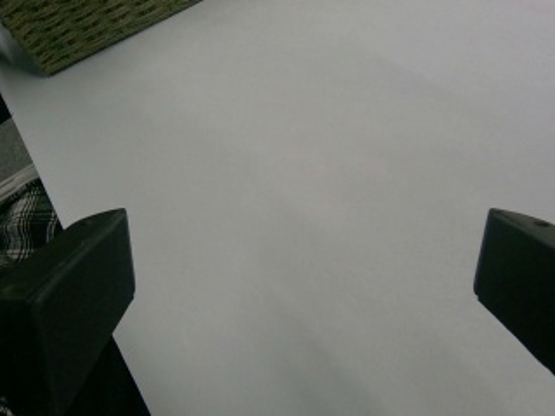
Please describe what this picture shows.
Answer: The picture shows a mostly bare, pale surface between two dark gripper fingers, with part of a woven, greenish-brown object at the top left and some plaid fabric at the left edge.
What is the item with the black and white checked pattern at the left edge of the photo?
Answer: It is a piece of plaid fabric.
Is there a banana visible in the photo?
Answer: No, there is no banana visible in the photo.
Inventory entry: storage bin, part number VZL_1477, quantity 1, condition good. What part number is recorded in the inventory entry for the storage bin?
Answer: The recorded part number is VZL_1477.
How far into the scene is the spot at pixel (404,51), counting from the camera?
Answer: approx. 308 millimetres
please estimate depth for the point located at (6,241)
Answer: approx. 356 millimetres
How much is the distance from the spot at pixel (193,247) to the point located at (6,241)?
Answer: approx. 241 millimetres
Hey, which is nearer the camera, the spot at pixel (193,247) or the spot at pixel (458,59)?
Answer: the spot at pixel (193,247)
